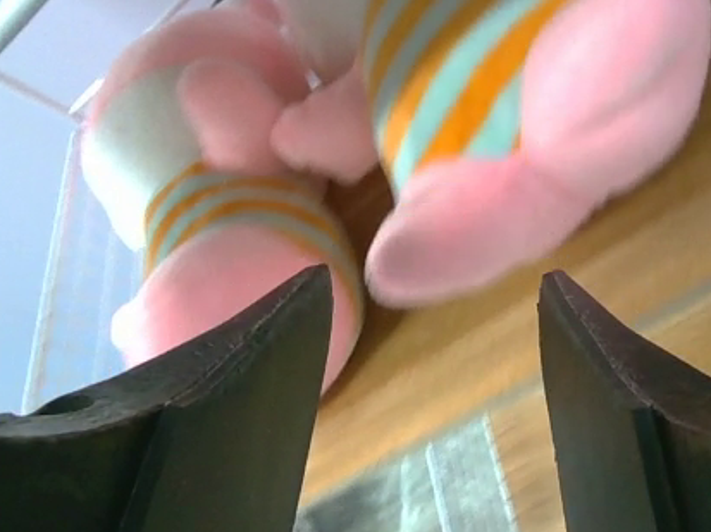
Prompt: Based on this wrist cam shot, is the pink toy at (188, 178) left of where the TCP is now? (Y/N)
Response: Y

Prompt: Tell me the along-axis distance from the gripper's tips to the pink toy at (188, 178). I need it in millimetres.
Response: 68 millimetres

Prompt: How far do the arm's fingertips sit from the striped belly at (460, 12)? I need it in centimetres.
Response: 6.8 centimetres

